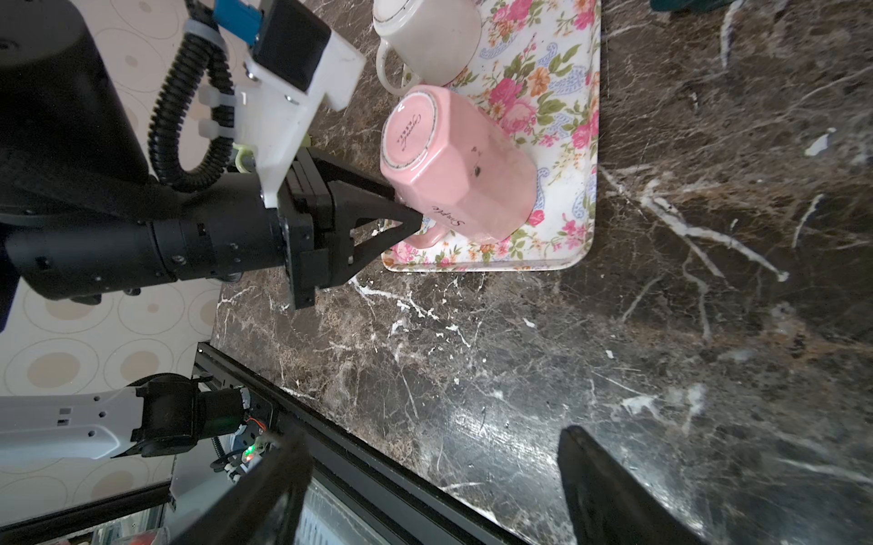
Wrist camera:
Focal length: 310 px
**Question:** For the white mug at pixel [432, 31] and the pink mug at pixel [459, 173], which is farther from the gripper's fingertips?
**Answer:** the white mug

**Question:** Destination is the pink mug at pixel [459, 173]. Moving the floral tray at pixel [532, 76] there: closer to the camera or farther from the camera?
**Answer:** closer

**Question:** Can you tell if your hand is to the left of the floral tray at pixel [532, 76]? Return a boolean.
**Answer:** true

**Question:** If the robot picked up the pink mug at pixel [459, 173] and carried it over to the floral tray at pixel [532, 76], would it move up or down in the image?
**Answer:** up

